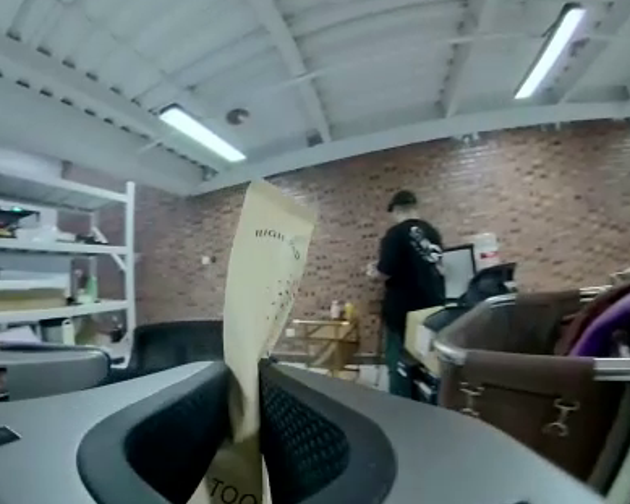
- What's farther from the viewpoint: pixel (185, 292) or pixel (347, 277)?
- Pixel (185, 292)
- At what distance from the camera does pixel (238, 174) appear, in m?
- 3.96 meters
- Assess if pixel (365, 260) is at a larger distance from the camera than pixel (311, 39). True or false?
- True
- Answer this for the image: pixel (122, 148) closer to the camera than pixel (449, 102)? True or false?
- True
- Straight-line distance, pixel (122, 148) to pixel (347, 277), in m?
- 3.63 meters
- Between pixel (449, 102) and pixel (238, 174), what's the distance, in m?
- 3.39 meters
- What is the direct line distance between pixel (365, 260) and pixel (311, 39), in m?
- 2.69 meters
